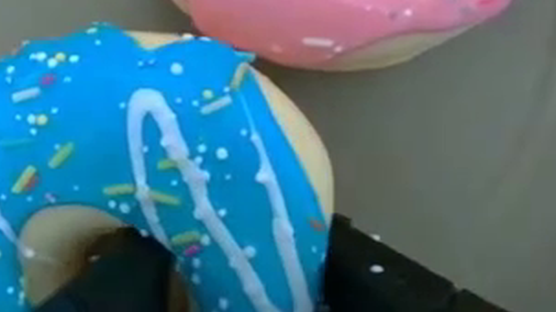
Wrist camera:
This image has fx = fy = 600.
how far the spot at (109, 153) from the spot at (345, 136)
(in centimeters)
Roughly 6 centimeters in a straight line.
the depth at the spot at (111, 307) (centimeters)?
7 centimeters.
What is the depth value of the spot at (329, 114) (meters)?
It's about 0.12 meters away.
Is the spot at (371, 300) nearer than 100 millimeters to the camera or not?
Yes
